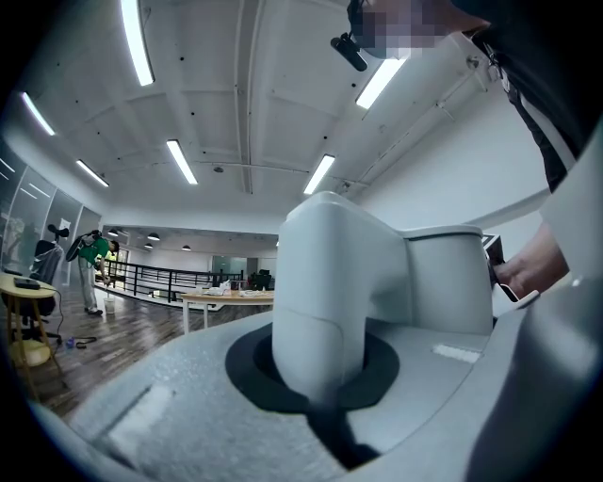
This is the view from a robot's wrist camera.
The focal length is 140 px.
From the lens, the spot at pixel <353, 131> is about 185.3 cm away.
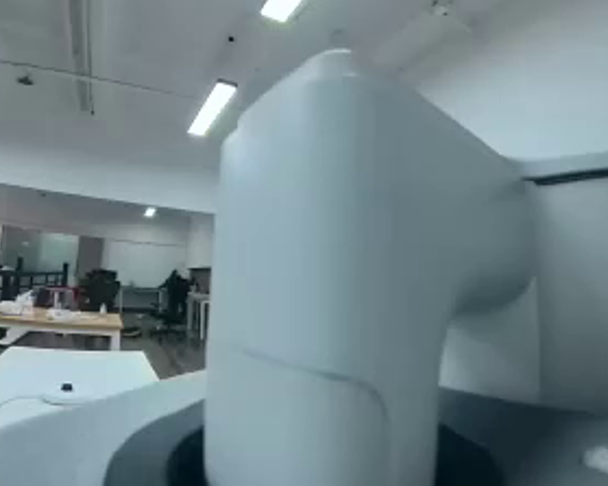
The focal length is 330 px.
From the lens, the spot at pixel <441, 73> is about 216.0 cm away.
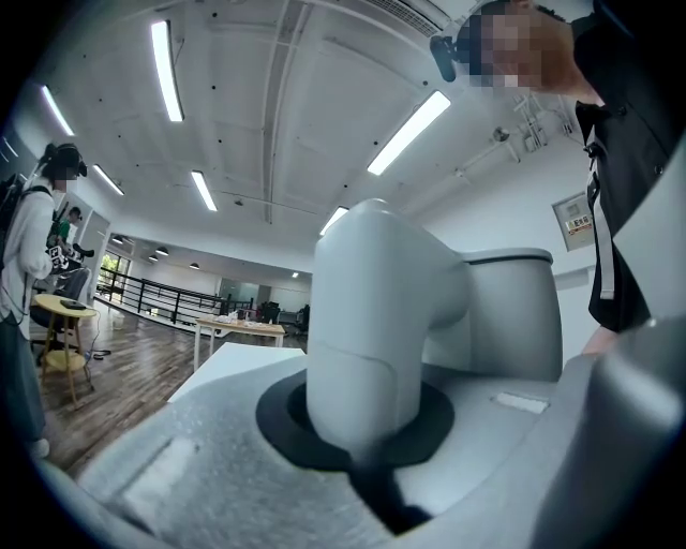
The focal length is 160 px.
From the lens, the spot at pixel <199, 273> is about 415.5 cm away.
